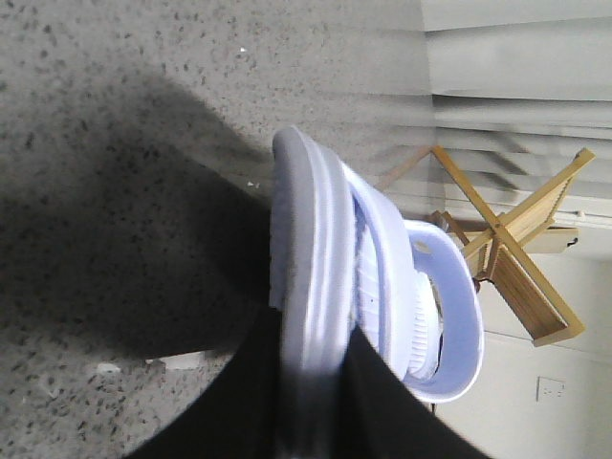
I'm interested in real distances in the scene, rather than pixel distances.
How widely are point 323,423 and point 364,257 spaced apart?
0.080 metres

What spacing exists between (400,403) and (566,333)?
2.764 feet

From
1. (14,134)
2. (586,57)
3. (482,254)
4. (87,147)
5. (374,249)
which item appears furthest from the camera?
(482,254)

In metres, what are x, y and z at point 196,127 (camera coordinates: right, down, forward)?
(-0.042, -0.032, 0.182)

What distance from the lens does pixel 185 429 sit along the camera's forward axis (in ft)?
0.216

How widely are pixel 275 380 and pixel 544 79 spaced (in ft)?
2.509

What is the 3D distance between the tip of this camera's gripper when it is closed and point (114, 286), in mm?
71

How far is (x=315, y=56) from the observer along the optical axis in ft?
0.937

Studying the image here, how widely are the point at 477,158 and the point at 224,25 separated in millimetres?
998

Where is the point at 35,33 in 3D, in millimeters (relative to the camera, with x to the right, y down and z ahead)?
(-66, -43, 116)

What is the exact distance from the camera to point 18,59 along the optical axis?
11.2 centimetres

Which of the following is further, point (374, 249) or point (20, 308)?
point (374, 249)

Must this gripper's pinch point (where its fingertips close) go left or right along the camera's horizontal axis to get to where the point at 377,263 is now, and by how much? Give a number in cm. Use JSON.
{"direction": "right", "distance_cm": 2.4}

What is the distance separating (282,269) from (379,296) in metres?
0.059

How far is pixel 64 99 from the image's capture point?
126 millimetres

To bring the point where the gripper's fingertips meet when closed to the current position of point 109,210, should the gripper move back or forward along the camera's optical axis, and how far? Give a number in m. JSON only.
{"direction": "forward", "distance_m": 0.029}

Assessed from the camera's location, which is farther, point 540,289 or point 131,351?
point 540,289

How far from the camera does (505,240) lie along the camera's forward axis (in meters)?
0.844

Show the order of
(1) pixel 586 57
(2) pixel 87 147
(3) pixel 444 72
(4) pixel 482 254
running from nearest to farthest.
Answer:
(2) pixel 87 147 → (1) pixel 586 57 → (3) pixel 444 72 → (4) pixel 482 254

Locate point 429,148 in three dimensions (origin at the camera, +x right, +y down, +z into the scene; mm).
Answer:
(228, -114, 874)

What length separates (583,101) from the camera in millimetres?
785

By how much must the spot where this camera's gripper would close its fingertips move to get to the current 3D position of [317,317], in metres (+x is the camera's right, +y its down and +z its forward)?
(0.003, -0.012, -0.025)

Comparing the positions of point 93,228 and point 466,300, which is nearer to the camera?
point 93,228

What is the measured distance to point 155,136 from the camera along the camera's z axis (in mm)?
160

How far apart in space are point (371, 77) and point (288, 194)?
1.088 ft

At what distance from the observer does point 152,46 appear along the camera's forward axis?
15.4 cm

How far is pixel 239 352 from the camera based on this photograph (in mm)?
90
